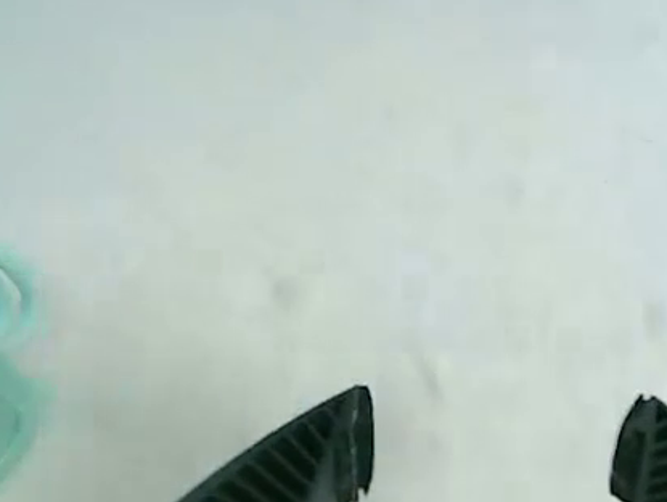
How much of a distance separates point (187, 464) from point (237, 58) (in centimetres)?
18.2

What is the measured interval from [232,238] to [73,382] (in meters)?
0.073

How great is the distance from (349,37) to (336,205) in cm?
9.1

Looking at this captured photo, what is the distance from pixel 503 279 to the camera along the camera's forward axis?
0.248m

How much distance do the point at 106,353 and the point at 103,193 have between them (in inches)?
2.79

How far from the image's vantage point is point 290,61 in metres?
0.326

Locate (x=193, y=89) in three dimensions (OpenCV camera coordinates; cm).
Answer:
(-5.9, -6.8, 32.4)

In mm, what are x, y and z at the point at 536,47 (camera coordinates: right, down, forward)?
(87, -87, 310)

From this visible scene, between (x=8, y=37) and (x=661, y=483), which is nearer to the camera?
(x=661, y=483)

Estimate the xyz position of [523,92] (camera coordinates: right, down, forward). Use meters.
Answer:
(0.078, -0.065, 0.297)

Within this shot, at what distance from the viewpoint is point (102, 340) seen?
0.259 m

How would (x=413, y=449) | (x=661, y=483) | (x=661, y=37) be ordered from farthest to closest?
(x=661, y=37) → (x=413, y=449) → (x=661, y=483)

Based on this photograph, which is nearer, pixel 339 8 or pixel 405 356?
pixel 405 356

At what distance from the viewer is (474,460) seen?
212 mm

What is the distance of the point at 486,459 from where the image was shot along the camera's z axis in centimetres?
21.2

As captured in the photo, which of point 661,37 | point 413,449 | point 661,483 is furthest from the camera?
point 661,37

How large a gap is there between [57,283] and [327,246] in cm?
9.7

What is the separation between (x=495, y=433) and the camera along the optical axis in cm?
21.6

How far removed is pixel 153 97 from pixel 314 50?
71 millimetres

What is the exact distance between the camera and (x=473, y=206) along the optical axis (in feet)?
0.883

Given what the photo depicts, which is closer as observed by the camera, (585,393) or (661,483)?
(661,483)

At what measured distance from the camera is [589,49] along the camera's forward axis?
30.5cm

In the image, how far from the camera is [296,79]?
0.319 meters
